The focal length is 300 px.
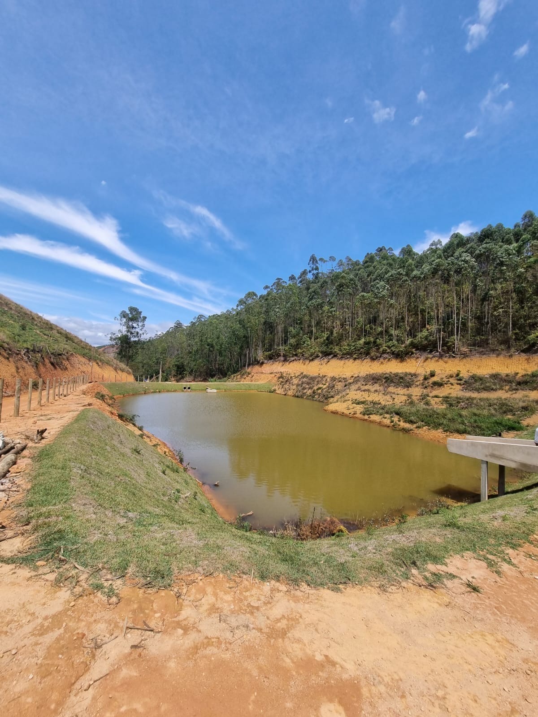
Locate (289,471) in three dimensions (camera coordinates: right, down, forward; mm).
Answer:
(881, 4901, 12836)

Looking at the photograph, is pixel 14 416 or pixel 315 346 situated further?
pixel 315 346

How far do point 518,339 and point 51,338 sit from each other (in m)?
49.9

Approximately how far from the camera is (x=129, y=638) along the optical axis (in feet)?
9.79

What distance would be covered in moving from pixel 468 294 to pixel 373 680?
46283mm

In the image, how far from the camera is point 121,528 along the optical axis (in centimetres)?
508

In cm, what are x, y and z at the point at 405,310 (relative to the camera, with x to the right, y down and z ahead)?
(1982, -696, 4312)

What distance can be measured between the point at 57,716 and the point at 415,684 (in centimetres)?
308

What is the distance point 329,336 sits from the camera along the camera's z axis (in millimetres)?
54344

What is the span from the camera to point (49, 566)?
380 centimetres

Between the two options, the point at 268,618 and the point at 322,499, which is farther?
the point at 322,499

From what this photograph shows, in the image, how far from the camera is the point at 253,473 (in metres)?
12.6

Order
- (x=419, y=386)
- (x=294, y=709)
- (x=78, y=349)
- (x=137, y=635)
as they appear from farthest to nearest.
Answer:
(x=78, y=349), (x=419, y=386), (x=137, y=635), (x=294, y=709)

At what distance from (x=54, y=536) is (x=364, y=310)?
5044 centimetres

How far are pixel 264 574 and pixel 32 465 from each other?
578 cm

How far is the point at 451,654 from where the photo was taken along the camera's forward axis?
3223 mm

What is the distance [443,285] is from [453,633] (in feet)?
142

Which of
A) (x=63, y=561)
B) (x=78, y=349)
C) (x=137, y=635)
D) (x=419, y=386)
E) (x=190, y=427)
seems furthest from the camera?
(x=78, y=349)

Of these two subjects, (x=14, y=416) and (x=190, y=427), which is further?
(x=190, y=427)

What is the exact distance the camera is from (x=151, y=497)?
7520mm

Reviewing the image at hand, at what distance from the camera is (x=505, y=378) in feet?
78.9

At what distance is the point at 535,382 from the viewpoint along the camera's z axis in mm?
21891

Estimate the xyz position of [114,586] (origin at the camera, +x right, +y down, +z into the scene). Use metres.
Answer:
(-1.90, 2.80, 3.65)
